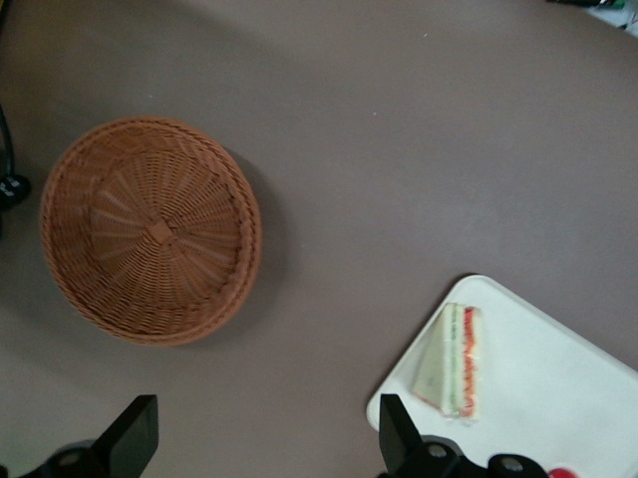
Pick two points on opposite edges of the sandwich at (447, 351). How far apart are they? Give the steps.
Physical size ~ 14.4 cm
Edges: (443, 414), (451, 302)
Size in pixels = sqrt((451 - 443)**2 + (414 - 302)**2) = 112 px
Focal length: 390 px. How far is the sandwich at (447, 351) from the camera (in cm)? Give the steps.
Depth = focal length * physical size / size in pixels = 390 * 14.4 / 112 = 50.1 cm
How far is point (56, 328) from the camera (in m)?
0.567
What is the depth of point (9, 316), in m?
0.570
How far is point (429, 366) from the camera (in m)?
0.525
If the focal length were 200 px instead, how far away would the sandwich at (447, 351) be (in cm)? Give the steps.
Depth = focal length * physical size / size in pixels = 200 * 14.4 / 112 = 25.7 cm
